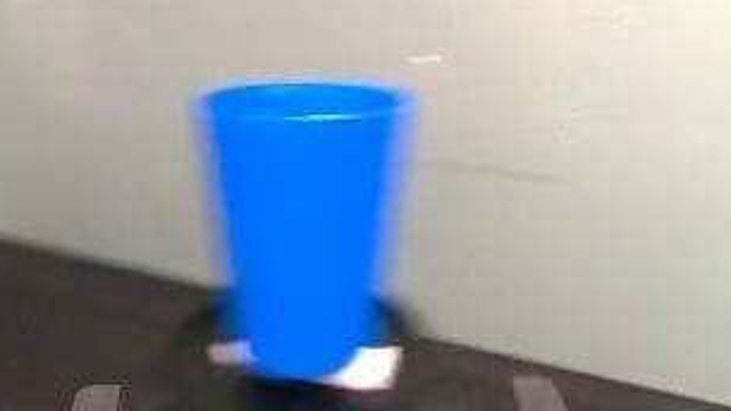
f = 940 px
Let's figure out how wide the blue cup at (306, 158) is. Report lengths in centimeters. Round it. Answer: Probably around 5 centimeters.
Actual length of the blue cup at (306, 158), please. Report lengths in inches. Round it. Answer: Maybe 4 inches.
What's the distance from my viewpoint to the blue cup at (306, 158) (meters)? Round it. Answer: Depth: 0.26 meters.
